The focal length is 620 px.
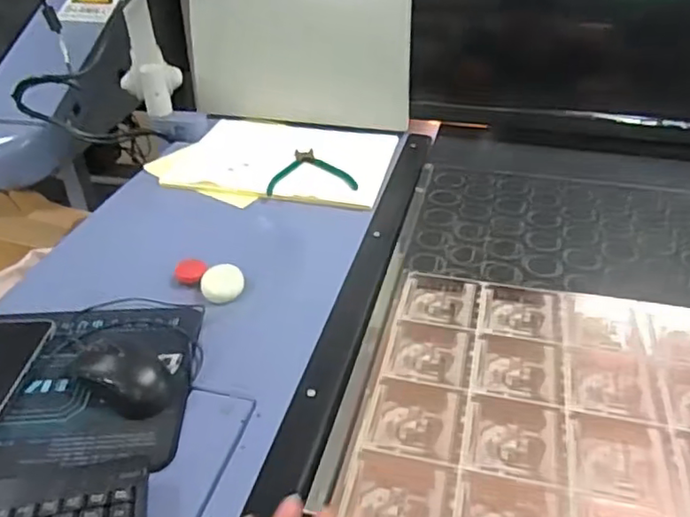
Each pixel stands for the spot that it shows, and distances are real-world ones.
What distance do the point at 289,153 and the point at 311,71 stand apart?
16.0cm

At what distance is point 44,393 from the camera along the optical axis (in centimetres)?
56.2

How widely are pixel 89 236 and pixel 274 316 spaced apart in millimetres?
291

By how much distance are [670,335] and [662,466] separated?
0.552ft

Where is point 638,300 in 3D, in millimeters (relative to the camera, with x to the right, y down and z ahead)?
(312, 45, 655)

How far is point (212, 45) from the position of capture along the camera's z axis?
99.2 centimetres

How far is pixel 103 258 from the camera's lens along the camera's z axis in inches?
29.91

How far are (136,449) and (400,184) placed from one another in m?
0.517

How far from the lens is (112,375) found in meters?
0.559

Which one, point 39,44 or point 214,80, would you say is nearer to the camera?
point 214,80

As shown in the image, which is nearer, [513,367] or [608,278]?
[513,367]

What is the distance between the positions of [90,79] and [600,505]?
4.866 ft

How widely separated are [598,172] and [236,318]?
601mm

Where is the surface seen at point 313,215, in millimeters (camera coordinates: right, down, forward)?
(-41, -57, 820)

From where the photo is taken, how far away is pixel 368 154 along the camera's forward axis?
95.6 centimetres

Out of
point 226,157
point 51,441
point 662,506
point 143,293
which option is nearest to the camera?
point 662,506

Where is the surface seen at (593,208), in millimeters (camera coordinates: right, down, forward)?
(332, -67, 822)

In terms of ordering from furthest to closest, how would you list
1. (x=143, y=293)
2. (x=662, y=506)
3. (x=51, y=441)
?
1. (x=143, y=293)
2. (x=51, y=441)
3. (x=662, y=506)

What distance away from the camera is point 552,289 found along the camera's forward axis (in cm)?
68.2

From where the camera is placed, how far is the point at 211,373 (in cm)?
58.2

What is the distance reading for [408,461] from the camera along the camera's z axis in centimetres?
50.2

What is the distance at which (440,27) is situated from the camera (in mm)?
962

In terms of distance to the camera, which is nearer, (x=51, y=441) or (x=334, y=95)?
(x=51, y=441)
